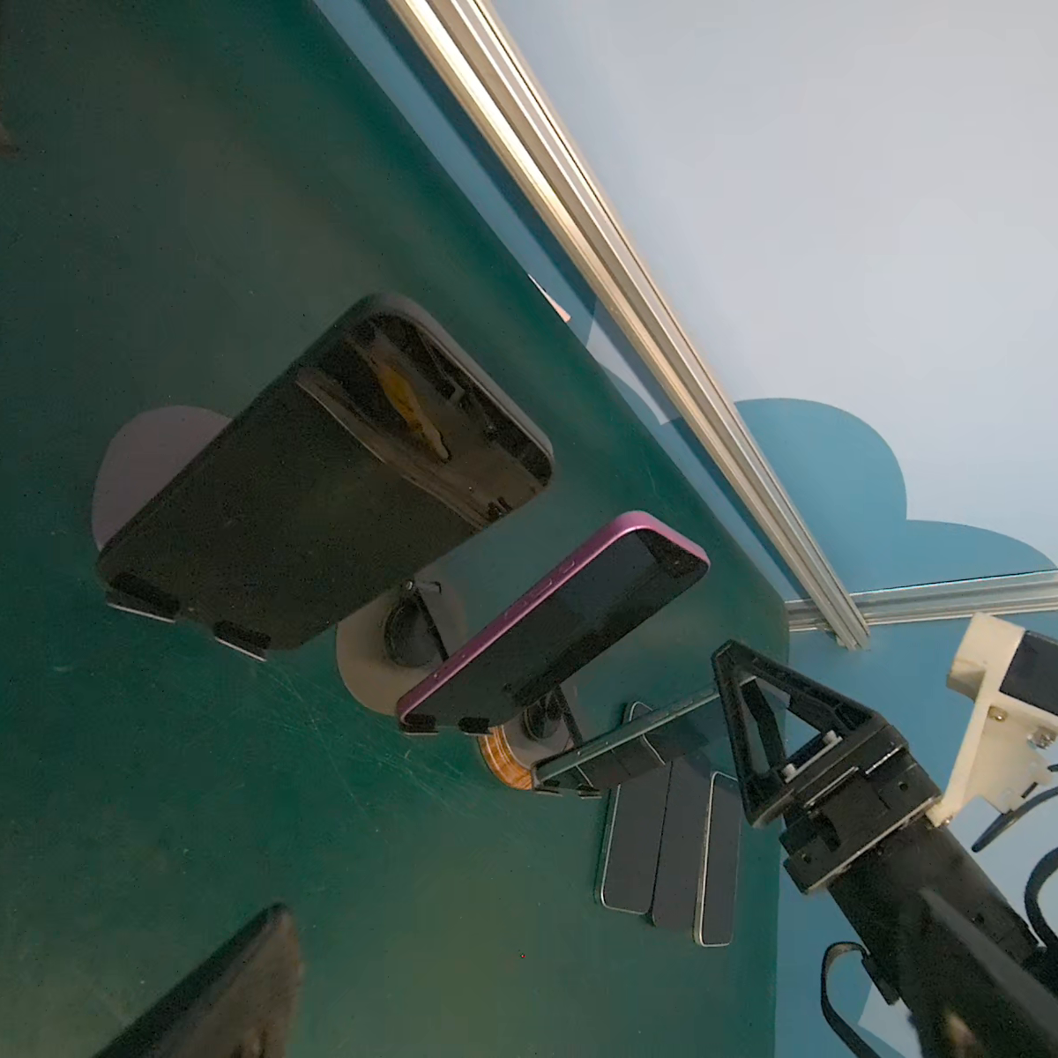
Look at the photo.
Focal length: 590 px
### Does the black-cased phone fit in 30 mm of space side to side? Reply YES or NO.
NO

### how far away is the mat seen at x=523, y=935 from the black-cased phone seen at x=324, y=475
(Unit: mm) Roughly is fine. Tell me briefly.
roughly 309 mm

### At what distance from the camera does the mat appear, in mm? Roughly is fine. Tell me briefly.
Looks like 370 mm.

